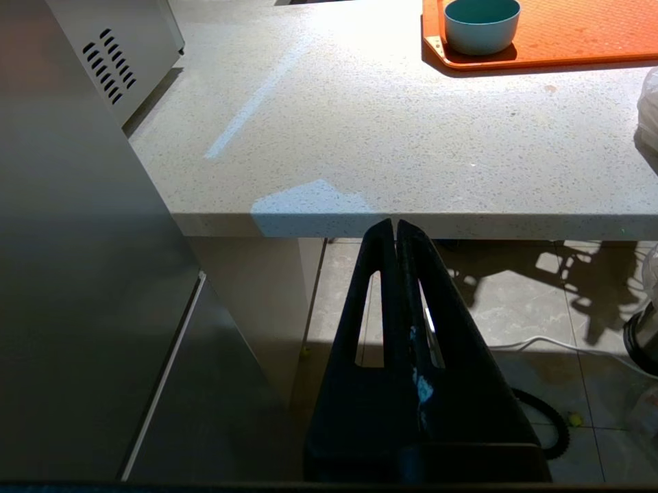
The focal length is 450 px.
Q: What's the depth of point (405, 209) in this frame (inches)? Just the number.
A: 18.2
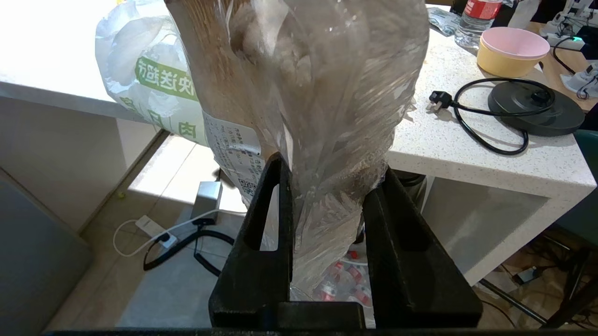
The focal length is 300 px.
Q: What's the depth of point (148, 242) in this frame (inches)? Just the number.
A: 47.6
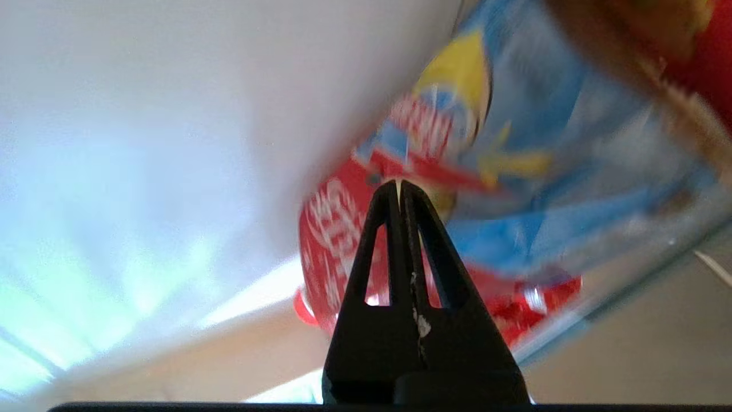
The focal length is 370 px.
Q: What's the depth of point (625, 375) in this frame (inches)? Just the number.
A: 14.8
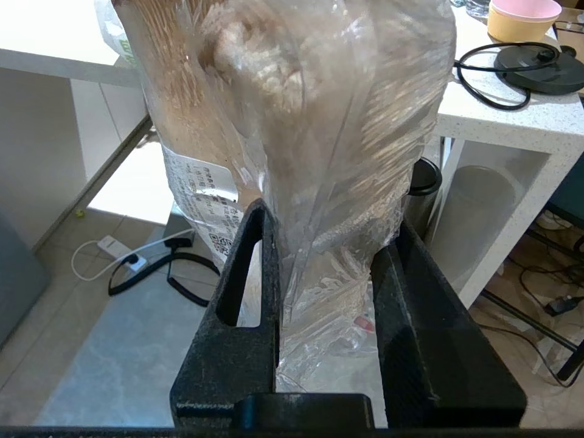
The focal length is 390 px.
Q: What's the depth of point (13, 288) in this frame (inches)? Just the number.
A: 45.1
